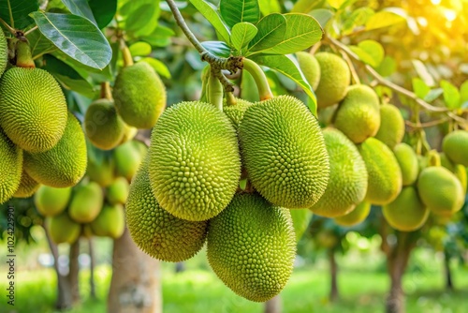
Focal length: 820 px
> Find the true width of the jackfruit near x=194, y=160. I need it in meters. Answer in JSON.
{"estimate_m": 0.18}
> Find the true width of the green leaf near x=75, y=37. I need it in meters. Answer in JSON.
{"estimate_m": 0.09}
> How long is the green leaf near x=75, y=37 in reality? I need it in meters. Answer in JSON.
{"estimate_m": 0.20}
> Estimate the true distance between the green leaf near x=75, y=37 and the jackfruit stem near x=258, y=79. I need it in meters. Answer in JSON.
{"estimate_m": 0.42}
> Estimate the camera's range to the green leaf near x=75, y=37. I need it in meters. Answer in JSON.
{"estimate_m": 1.82}
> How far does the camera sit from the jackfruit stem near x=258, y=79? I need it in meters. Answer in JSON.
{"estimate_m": 1.86}
